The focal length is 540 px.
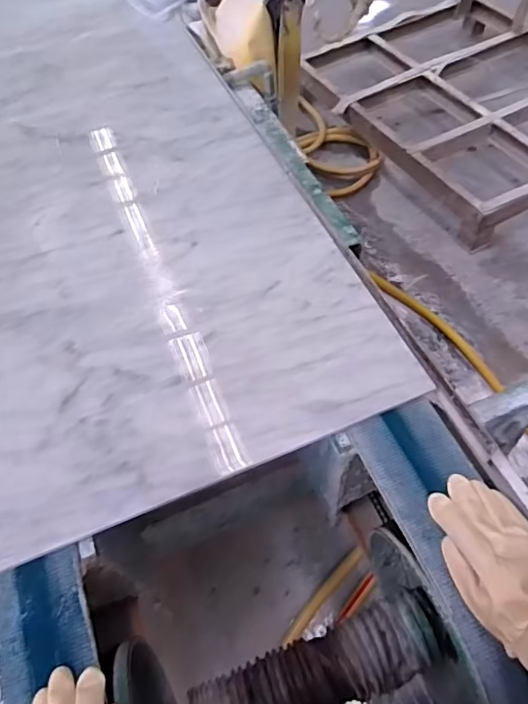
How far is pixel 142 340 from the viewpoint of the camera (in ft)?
2.55

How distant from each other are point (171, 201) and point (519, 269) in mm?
1294

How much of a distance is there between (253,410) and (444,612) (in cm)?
31.9

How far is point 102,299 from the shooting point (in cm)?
82.5

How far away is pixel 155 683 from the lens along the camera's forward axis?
714 millimetres

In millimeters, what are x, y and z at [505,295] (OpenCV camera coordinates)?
(783, -181, 1720)

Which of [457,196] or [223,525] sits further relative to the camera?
[457,196]

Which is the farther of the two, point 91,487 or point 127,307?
point 127,307

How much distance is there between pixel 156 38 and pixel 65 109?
36.4 cm

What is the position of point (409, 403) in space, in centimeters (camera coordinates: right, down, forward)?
(19.2, 6.8, 69.8)

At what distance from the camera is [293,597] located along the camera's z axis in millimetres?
1254

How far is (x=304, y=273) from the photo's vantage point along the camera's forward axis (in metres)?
0.82

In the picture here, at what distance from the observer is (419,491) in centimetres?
62.7

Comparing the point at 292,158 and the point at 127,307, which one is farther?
the point at 292,158

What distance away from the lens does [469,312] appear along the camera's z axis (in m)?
1.70

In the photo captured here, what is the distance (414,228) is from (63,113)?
1234 millimetres

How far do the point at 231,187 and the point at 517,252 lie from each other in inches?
47.83

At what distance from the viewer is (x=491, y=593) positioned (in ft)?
1.71

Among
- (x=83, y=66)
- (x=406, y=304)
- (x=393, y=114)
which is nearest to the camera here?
(x=83, y=66)

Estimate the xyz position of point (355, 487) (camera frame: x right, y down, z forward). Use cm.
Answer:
(14.1, 20.8, 81.9)

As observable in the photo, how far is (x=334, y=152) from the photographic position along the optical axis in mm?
2171

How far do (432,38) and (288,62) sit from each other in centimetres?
149.2

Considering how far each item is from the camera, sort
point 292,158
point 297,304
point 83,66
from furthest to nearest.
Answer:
1. point 83,66
2. point 292,158
3. point 297,304
